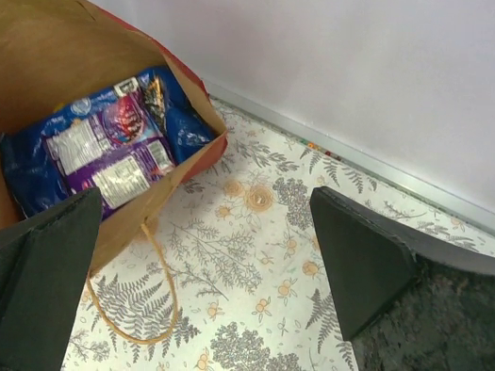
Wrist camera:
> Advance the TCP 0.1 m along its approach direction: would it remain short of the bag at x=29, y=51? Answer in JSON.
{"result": true}
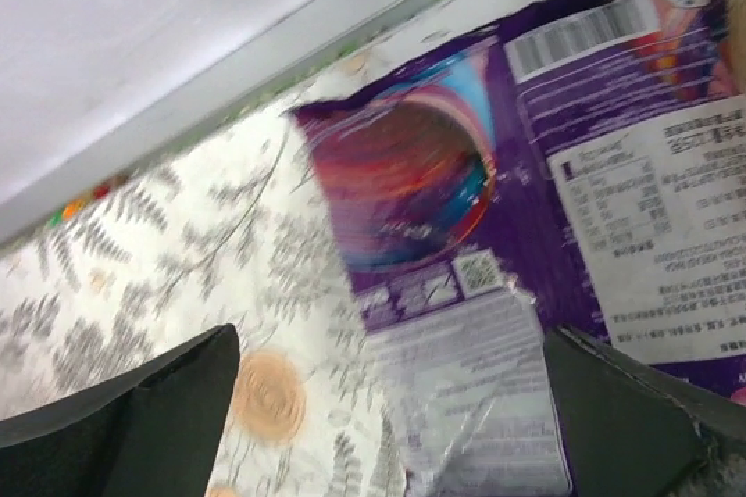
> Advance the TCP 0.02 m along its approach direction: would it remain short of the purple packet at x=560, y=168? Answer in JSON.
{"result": true}
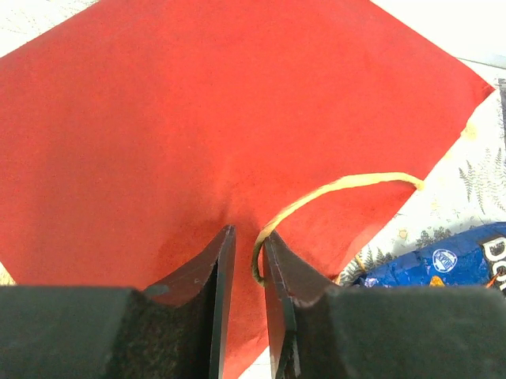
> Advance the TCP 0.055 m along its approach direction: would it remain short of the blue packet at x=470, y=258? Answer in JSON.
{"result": true}
